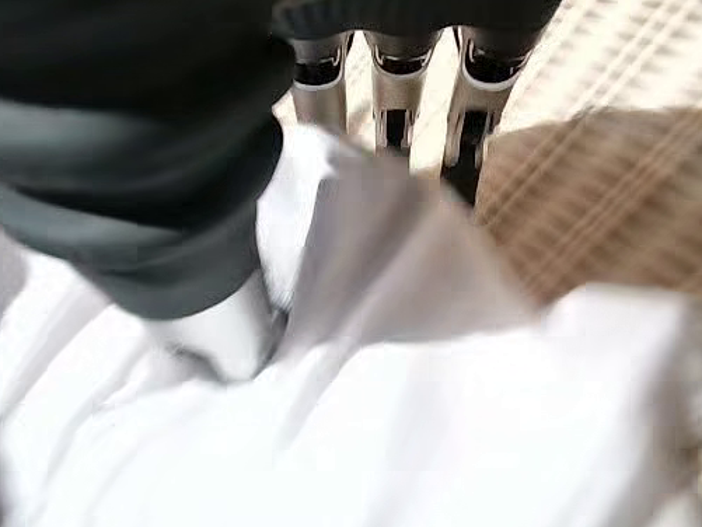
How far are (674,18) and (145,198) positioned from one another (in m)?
0.209

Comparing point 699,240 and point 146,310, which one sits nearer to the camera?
point 146,310

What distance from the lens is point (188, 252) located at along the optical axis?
7.2 centimetres

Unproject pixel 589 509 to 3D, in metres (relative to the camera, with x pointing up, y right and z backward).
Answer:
(-0.050, 0.048, -0.088)

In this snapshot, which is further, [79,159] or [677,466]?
[677,466]

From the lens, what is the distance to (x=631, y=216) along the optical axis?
0.173m

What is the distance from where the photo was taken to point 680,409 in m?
0.102

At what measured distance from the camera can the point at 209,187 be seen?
0.226 feet

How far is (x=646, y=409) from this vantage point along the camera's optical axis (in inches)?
3.76

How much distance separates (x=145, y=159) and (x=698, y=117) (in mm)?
191

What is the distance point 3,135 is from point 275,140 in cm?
3.7

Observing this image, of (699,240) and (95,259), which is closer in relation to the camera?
(95,259)

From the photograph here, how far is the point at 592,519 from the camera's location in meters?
0.087

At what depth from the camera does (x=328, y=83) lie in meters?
0.120

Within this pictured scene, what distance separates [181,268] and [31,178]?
24 millimetres

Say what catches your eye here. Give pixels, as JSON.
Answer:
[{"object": "cloth", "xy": [374, 422]}]

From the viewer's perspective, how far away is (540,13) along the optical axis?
92 millimetres

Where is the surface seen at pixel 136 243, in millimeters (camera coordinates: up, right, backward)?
(3, -32, -66)
